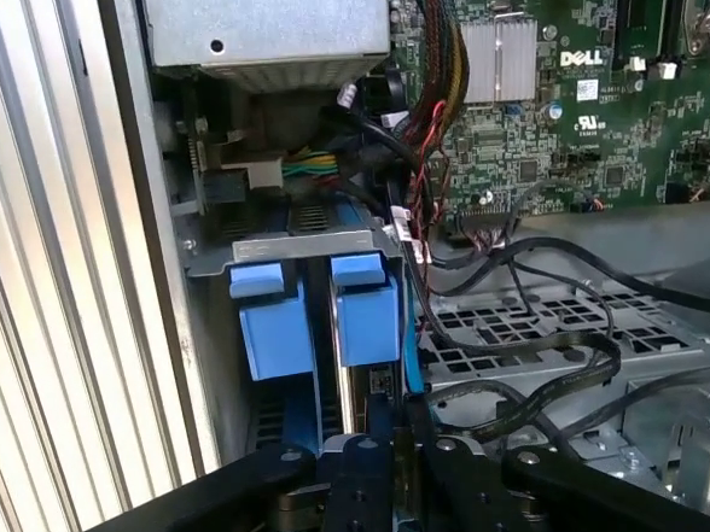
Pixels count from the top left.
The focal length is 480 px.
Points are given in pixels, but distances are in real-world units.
The spot at <628, 147> and the spot at <694, 290> are 9.5 centimetres apart.
Of the spot at <179, 373> and the spot at <564, 86>, the camera is closer to the spot at <179, 373>.
In camera coordinates, the spot at <694, 290> has a depth of 26.8 centimetres.
Measured from the camera, the spot at <239, 53> is 12.3 centimetres away.
Between the spot at <251, 354> and the spot at <628, 147>, the nearer to the camera turns out to be the spot at <251, 354>.
The range from the camera to the spot at <495, 232> is 29.8 centimetres.
